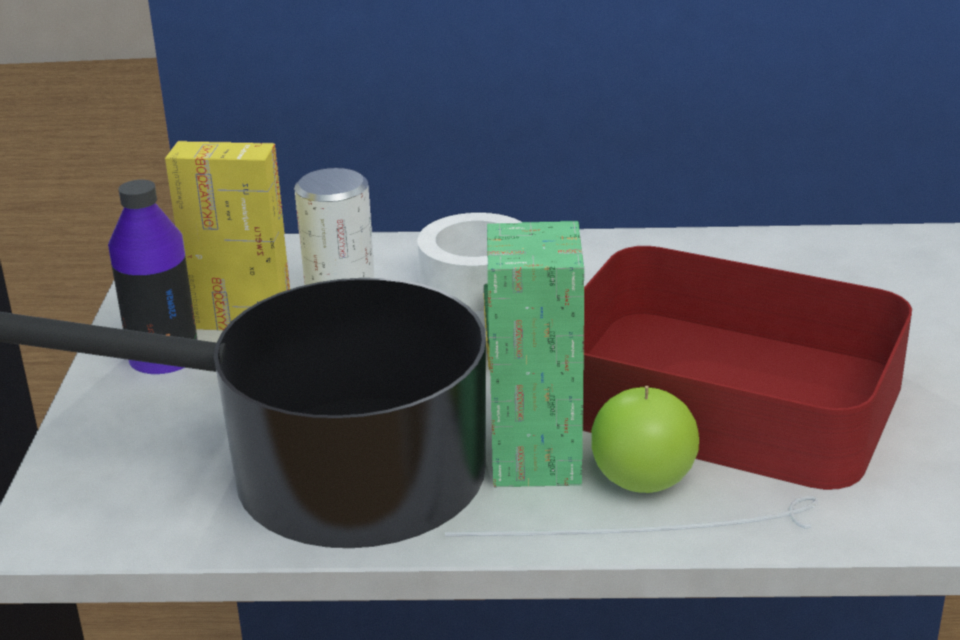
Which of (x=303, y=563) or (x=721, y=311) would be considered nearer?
(x=303, y=563)

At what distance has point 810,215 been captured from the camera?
1691 millimetres

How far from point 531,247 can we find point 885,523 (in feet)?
1.069

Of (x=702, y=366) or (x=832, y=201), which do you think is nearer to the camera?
(x=702, y=366)

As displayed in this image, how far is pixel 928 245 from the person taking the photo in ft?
4.604

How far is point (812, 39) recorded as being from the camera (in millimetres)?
1582

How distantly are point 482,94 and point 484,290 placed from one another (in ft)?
1.354

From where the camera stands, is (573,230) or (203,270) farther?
(203,270)

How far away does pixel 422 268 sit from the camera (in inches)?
52.32

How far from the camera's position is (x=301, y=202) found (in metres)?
1.266

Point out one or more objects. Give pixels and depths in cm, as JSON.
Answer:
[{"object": "box", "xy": [228, 226], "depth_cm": 124.0}, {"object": "pot", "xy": [332, 373], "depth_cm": 116.8}]

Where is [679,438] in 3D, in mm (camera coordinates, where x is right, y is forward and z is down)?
(145, 1031, 86)

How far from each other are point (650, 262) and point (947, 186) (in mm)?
574

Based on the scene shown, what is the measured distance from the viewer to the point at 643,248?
126.2 cm

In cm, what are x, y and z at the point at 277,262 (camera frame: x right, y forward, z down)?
(-17.9, 125.7, -5.1)

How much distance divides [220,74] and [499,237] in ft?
2.302

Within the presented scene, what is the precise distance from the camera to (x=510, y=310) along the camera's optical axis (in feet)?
3.284

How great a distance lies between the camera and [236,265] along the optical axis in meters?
1.259
